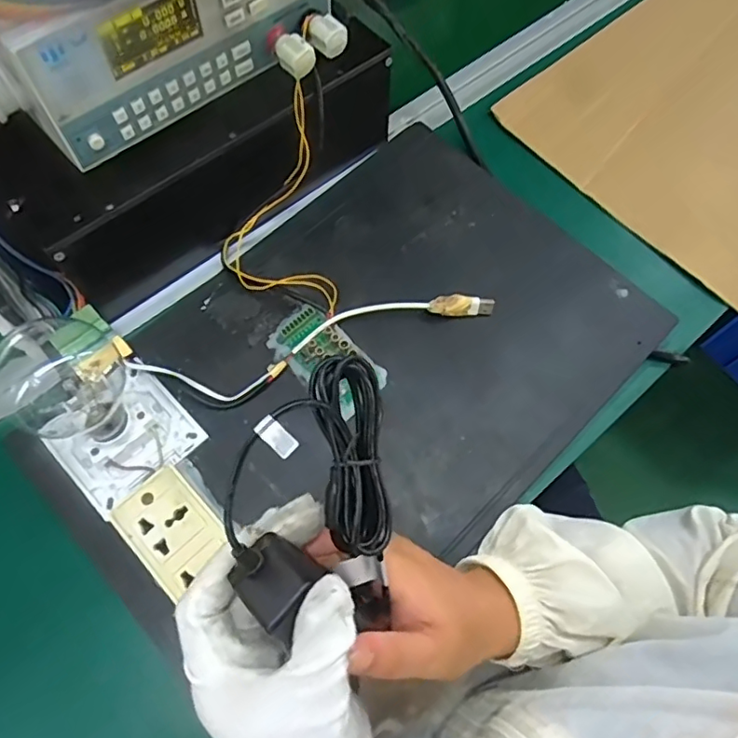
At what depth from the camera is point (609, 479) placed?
49.53 inches

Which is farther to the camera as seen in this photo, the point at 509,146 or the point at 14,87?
the point at 509,146

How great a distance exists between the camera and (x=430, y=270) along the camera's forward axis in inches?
19.07

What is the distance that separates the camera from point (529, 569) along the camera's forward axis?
342 mm

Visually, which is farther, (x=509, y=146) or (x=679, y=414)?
(x=679, y=414)

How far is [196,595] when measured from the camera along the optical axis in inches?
9.58

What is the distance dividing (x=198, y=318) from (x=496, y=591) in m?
0.298

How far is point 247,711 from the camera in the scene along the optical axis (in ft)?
0.785

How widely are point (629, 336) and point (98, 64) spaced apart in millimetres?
411

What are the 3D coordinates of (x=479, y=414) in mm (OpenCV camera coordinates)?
(84, 34, 431)

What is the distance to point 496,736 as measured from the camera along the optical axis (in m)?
0.282

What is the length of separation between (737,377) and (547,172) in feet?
3.265

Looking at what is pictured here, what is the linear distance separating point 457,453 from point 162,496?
0.677 feet

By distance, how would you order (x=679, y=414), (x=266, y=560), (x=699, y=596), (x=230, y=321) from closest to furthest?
(x=266, y=560), (x=699, y=596), (x=230, y=321), (x=679, y=414)

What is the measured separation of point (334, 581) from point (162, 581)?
0.180 meters

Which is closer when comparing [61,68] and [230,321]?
[61,68]

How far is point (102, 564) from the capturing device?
38.5 centimetres

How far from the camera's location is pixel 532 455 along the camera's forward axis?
0.413 meters

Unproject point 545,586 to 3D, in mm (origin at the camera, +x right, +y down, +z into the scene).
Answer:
(104, 128, 336)

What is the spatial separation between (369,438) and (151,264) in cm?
38.5

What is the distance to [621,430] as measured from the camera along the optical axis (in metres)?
1.292

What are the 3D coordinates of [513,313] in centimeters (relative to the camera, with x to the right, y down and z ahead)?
(11.7, -4.5, 46.1)

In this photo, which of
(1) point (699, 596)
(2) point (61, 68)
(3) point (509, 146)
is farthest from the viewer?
(3) point (509, 146)
